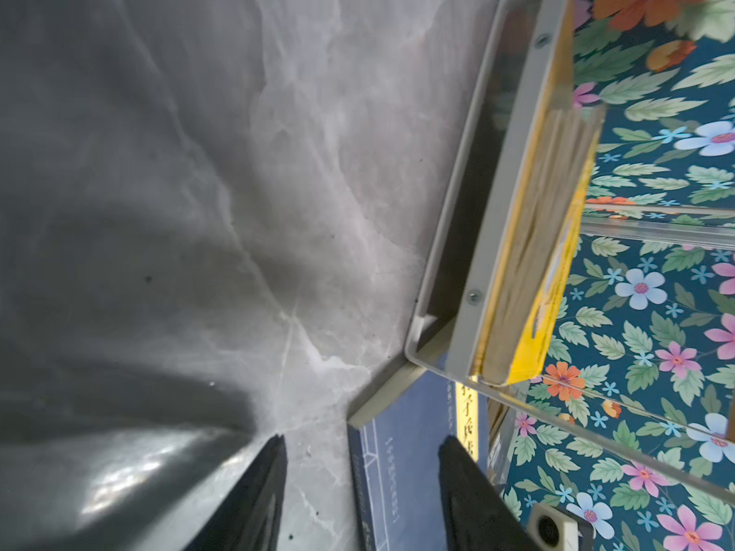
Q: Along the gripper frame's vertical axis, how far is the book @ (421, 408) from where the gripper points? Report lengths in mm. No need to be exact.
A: 44 down
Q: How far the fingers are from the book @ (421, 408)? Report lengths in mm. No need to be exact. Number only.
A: 75
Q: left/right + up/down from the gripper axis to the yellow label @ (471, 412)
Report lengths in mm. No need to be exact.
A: 72 right, 89 down
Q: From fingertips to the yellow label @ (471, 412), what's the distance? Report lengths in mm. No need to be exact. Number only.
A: 146
